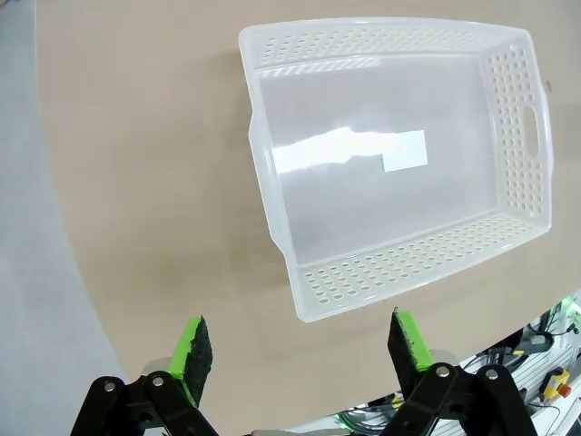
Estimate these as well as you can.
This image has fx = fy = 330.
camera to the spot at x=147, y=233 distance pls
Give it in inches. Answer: about 10.8 inches
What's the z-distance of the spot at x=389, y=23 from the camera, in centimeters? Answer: about 20.2 centimeters
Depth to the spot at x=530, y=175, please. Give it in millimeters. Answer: about 287 millimeters
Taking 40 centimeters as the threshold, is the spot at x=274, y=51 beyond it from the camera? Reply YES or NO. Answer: NO
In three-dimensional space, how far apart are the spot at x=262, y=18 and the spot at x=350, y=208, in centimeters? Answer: about 19.2 centimeters
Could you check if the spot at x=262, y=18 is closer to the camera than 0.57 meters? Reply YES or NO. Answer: YES
